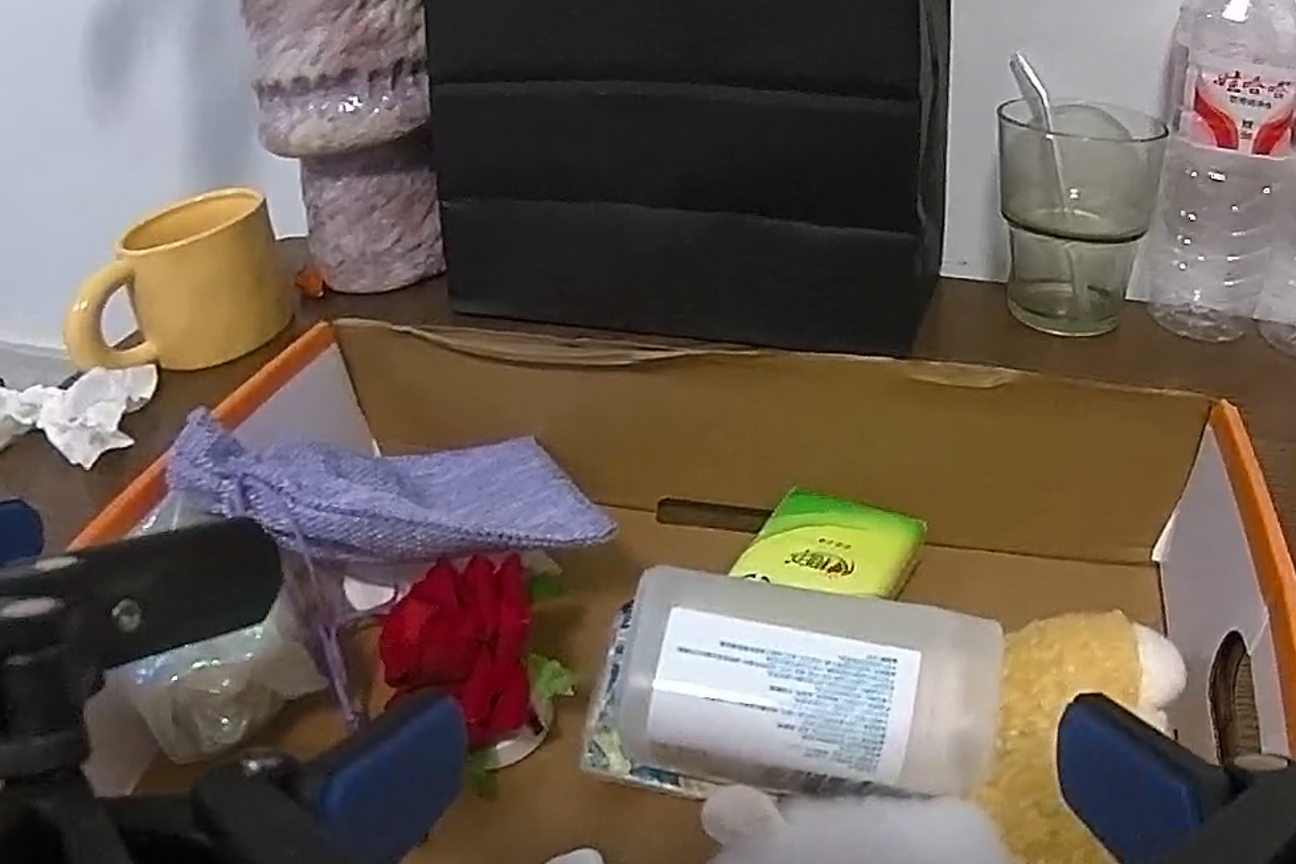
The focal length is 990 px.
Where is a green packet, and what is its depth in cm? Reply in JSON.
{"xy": [816, 540], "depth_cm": 31.8}
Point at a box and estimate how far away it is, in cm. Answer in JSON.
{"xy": [1052, 492], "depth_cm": 32.4}
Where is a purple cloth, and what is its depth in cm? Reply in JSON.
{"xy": [316, 498], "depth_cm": 26.1}
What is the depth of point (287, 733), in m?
0.266
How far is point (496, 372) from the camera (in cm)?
35.2
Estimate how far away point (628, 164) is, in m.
0.456
